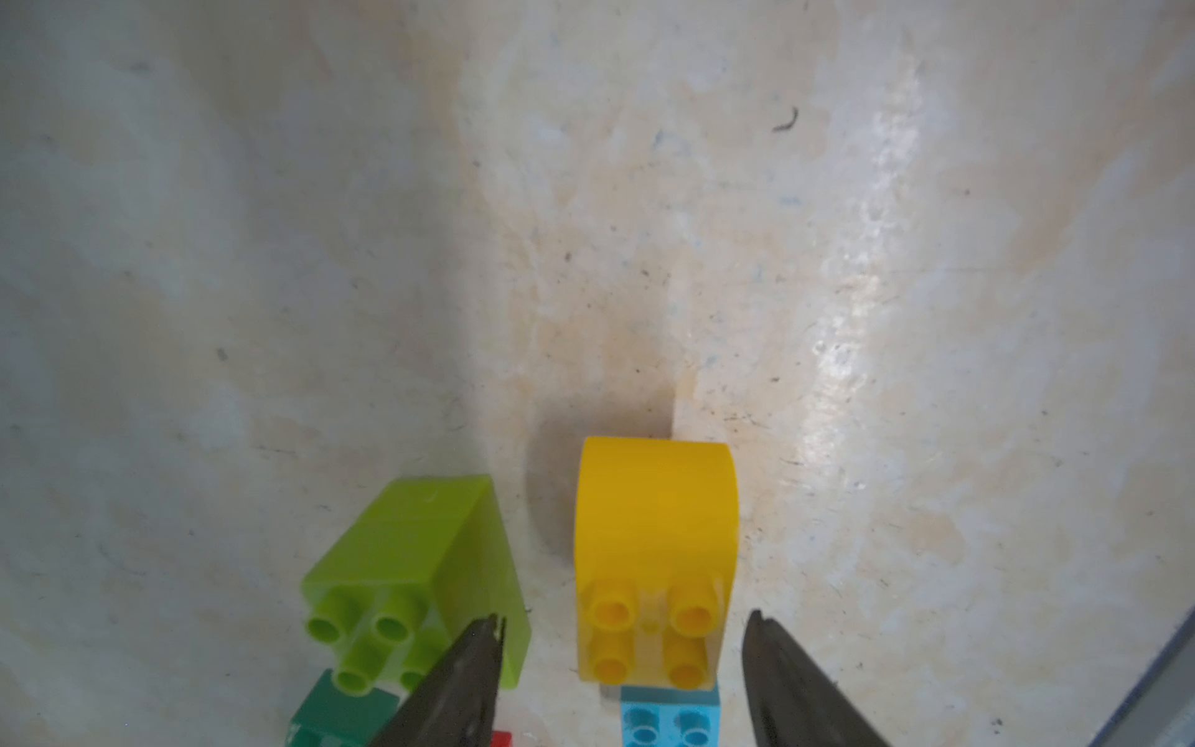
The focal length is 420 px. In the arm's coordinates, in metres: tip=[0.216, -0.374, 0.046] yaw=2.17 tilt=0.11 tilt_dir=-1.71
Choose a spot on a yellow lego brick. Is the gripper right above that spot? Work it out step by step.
Yellow lego brick: at (652, 556)
Going straight down, the gripper lands at: (613, 632)
Error right in the picture ≈ 0.008 m
Error up in the picture ≈ 0.026 m
Picture right, in the arm's axes = (cos(yaw), sin(yaw)) = (cos(2.17), sin(2.17)) = (-0.564, 0.826)
Picture up, in the arm's axes = (-sin(yaw), cos(yaw)) = (-0.826, -0.564)
Move = error right × picture right + error up × picture up = 0.008 × (-0.564, 0.826) + 0.026 × (-0.826, -0.564) = (-0.026, -0.008) m
Target = tip + move = (0.216, -0.374) + (-0.026, -0.008) = (0.190, -0.382) m
Distance to move = √((-0.026)² + (-0.008)²) = 0.027 m
Lined up (within 0.02 m)? 0.027 ≥ 0.02, so no
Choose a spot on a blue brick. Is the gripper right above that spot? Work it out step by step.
Blue brick: at (668, 721)
Going straight down, the gripper lands at: (613, 632)
Error right in the picture ≈ 0.015 m
Error up in the picture ≈ -0.056 m
Picture right, in the arm's axes = (cos(yaw), sin(yaw)) = (cos(2.17), sin(2.17)) = (-0.564, 0.826)
Picture up, in the arm's axes = (-sin(yaw), cos(yaw)) = (-0.826, -0.564)
Move = error right × picture right + error up × picture up = 0.015 × (-0.564, 0.826) + (-0.056) × (-0.826, -0.564) = (0.038, 0.044) m
Target = tip + move = (0.216, -0.374) + (0.038, 0.044) = (0.254, -0.330) m
Distance to move = √(0.038² + 0.044²) = 0.058 m
Lined up (within 0.02 m)? 0.058 ≥ 0.02, so no
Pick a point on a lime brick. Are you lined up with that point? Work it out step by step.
Lime brick: at (414, 568)
Going straight down, the gripper lands at: (613, 632)
Error right in the picture ≈ -0.044 m
Error up in the picture ≈ 0.015 m
Picture right, in the arm's axes = (cos(yaw), sin(yaw)) = (cos(2.17), sin(2.17)) = (-0.564, 0.826)
Picture up, in the arm's axes = (-sin(yaw), cos(yaw)) = (-0.826, -0.564)
Move = error right × picture right + error up × picture up = -0.044 × (-0.564, 0.826) + 0.015 × (-0.826, -0.564) = (0.012, -0.045) m
Target = tip + move = (0.216, -0.374) + (0.012, -0.045) = (0.228, -0.419) m
Distance to move = √(0.012² + (-0.045)²) = 0.047 m
Lined up (within 0.02 m)? 0.047 ≥ 0.02, so no
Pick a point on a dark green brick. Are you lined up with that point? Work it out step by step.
Dark green brick: at (337, 715)
Going straight down, the gripper lands at: (613, 632)
Error right in the picture ≈ -0.106 m
Error up in the picture ≈ -0.079 m
Picture right, in the arm's axes = (cos(yaw), sin(yaw)) = (cos(2.17), sin(2.17)) = (-0.564, 0.826)
Picture up, in the arm's axes = (-sin(yaw), cos(yaw)) = (-0.826, -0.564)
Move = error right × picture right + error up × picture up = -0.106 × (-0.564, 0.826) + (-0.079) × (-0.826, -0.564) = (0.125, -0.043) m
Target = tip + move = (0.216, -0.374) + (0.125, -0.043) = (0.341, -0.417) m
Distance to move = √(0.125² + (-0.043)²) = 0.132 m
Lined up (within 0.02 m)? 0.132 ≥ 0.02, so no
